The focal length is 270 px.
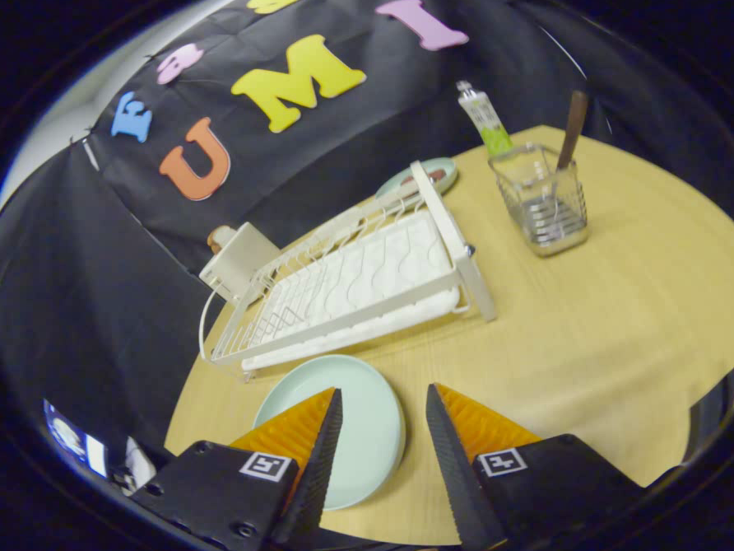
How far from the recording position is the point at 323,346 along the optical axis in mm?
285

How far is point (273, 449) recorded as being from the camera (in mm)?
75

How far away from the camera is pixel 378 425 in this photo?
192 mm

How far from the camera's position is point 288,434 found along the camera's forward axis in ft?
0.29

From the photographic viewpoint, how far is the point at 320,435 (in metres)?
0.09

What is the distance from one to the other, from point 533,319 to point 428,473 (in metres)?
0.17

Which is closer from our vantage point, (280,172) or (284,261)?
(284,261)

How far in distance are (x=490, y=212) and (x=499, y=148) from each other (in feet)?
0.64

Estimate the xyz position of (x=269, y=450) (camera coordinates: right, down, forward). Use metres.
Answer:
(-0.039, 0.075, 0.074)

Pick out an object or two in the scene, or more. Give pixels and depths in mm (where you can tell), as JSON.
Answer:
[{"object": "spoon", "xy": [573, 128]}, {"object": "wire basket", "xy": [544, 201]}, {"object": "beige box", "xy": [240, 259], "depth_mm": 600}, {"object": "white dish rack", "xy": [360, 279], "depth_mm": 408}, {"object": "pale green plate", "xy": [362, 427], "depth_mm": 199}, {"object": "wooden table", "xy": [590, 329], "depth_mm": 150}]

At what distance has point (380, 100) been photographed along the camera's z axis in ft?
1.99

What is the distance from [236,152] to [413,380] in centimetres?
89.9

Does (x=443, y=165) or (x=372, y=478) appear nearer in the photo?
(x=372, y=478)

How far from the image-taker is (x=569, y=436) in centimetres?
5.4

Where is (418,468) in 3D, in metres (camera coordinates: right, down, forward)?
(0.035, 0.163, 0.142)

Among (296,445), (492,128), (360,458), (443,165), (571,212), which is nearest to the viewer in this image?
(296,445)

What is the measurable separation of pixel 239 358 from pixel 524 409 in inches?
13.24

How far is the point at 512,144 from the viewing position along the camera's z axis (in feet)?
1.35
